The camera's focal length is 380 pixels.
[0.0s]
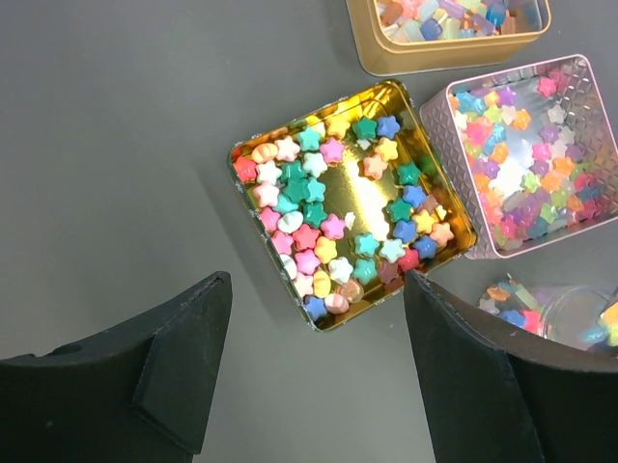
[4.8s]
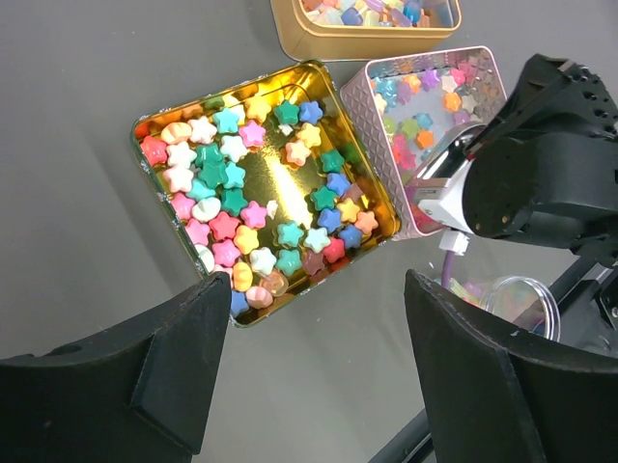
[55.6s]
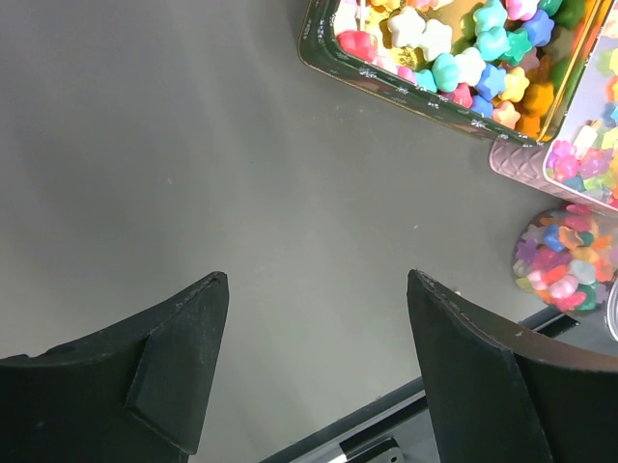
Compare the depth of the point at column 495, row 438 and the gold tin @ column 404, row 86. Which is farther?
the gold tin @ column 404, row 86
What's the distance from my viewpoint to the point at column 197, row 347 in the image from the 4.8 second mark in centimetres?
~11.0 cm
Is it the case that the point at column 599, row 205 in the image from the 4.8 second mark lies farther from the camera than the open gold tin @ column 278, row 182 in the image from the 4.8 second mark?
no
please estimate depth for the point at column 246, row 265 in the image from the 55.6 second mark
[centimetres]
~25.6 cm
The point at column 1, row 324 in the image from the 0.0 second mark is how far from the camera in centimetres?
~30.2 cm
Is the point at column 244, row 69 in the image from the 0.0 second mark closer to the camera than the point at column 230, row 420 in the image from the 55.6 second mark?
no
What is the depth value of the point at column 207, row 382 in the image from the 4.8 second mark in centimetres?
~12.0 cm
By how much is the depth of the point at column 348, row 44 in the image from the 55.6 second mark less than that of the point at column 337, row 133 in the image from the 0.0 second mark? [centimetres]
16.0 cm
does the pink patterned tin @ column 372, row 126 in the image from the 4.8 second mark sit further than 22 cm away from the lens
yes
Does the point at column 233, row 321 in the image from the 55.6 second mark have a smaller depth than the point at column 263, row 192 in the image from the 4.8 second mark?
yes
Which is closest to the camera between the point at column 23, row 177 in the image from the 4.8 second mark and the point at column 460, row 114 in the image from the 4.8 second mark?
the point at column 23, row 177 in the image from the 4.8 second mark
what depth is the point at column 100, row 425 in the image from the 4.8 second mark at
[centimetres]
~6.3 cm
